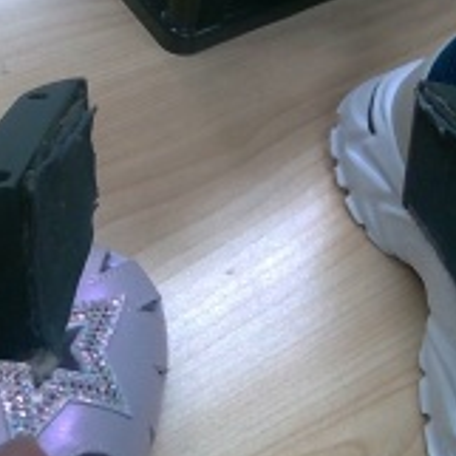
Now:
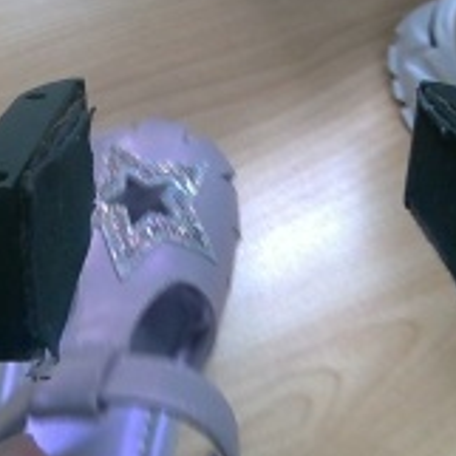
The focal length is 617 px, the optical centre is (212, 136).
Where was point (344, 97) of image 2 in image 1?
[284, 186]
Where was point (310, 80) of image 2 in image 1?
[248, 170]
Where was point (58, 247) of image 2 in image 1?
on the gripper
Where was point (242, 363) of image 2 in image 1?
out of view
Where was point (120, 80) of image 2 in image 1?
hidden
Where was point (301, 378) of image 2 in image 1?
out of view
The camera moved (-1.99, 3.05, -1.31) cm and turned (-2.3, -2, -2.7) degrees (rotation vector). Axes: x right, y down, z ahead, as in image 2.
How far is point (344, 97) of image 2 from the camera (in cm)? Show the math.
Same point in image 1: (284, 186)
Lens distortion: small
With the camera's turn undone = (284, 186) rotated by (2.3, 2, 2.7) degrees = (304, 165)
Shift in y = 165 - 97 = 68 px
Pixels from centre = 165 - 136 = 29 px
Depth = (focal length · move down - pixels from centre · move ahead) / shift = (617 · 3.05 - 29 · (-1.31)) / 68 = (1881.85 - (-37.99)) / 68 = 1919.84 / 68 = 28.2 cm
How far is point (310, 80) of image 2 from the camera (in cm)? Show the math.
Same point in image 1: (248, 170)
Lens distortion: small
With the camera's turn undone = (248, 170) rotated by (2.3, 2, 2.7) degrees = (269, 147)
Shift in y = 147 - 80 = 67 px
Pixels from centre = 147 - 136 = 11 px
Depth = (focal length · move down - pixels from centre · move ahead) / shift = (617 · 3.05 - 11 · (-1.31)) / 67 = (1881.85 - (-14.41)) / 67 = 1896.26 / 67 = 28.3 cm
